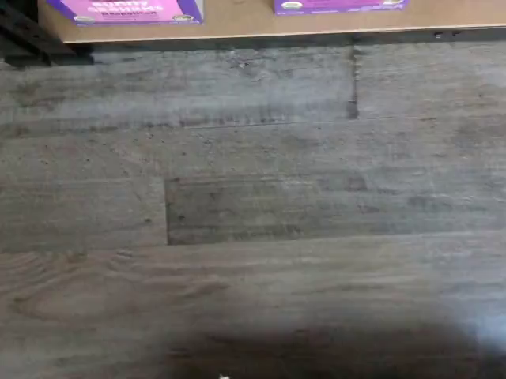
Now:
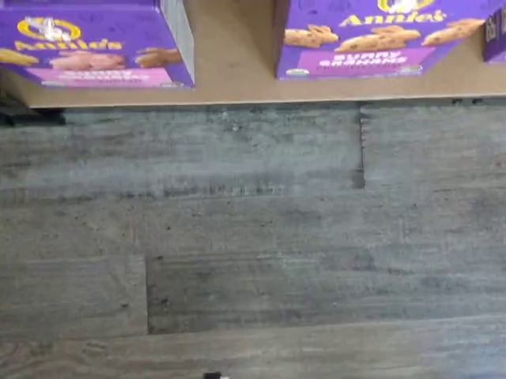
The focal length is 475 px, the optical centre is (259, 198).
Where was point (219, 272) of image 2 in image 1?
[228, 192]
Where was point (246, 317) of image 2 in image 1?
[251, 231]
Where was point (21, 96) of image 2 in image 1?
[57, 33]
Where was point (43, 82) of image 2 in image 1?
[75, 17]
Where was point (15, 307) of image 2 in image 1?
[54, 221]
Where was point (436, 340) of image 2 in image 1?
[420, 252]
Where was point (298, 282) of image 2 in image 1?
[297, 201]
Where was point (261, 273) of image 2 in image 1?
[265, 193]
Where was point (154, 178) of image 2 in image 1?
[171, 110]
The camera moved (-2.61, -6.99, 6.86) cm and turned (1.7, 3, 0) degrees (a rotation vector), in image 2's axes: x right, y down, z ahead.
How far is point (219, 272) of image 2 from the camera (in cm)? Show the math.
Same point in image 1: (228, 192)
Lens distortion: small
Corrected for the turn = (228, 192) rotated by (-1.7, -3, 0) degrees = (203, 206)
Parallax in y = 206 - 272 = -66 px
Pixels from centre = 206 - 198 = 8 px
Depth = (focal length · move down - pixels from centre · move ahead) / parallax = (475 · (-6.99) - 8 · 6.86) / (-66) = (-3320.25 - 54.88) / (-66) = -3375.13 / (-66) = 51.1 cm
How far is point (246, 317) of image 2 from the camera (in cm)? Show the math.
Same point in image 1: (251, 231)
Lens distortion: small
Corrected for the turn = (251, 231) rotated by (-1.7, -3, 0) degrees = (226, 245)
Parallax in y = 245 - 317 = -72 px
Pixels from centre = 245 - 198 = 47 px
Depth = (focal length · move down - pixels from centre · move ahead) / parallax = (475 · (-6.99) - 47 · 6.86) / (-72) = (-3320.25 - 322.42) / (-72) = -3642.67 / (-72) = 50.6 cm
